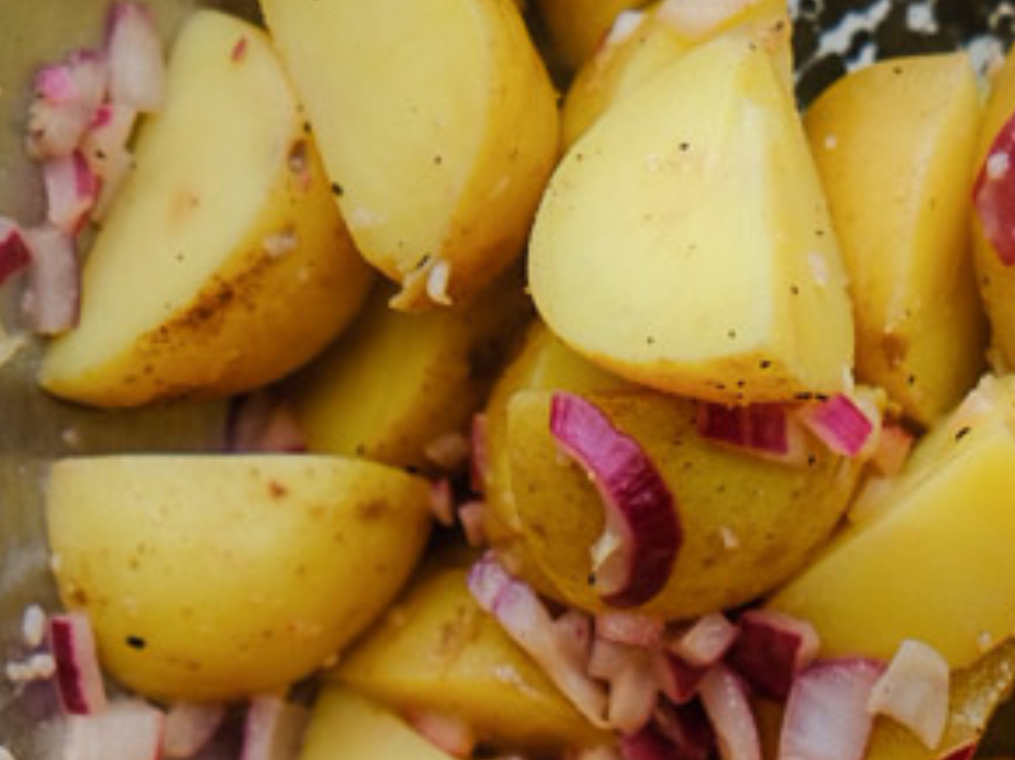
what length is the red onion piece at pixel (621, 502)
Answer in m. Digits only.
0.020

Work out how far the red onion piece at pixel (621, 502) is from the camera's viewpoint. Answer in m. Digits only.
0.355

